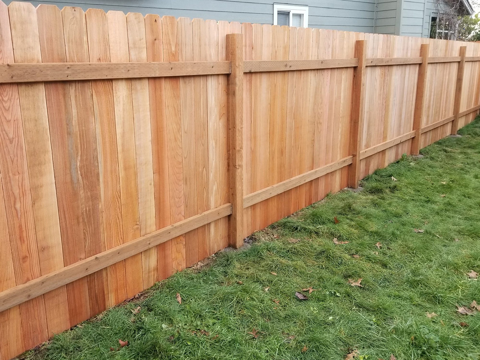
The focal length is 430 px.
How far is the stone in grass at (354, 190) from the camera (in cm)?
605.9
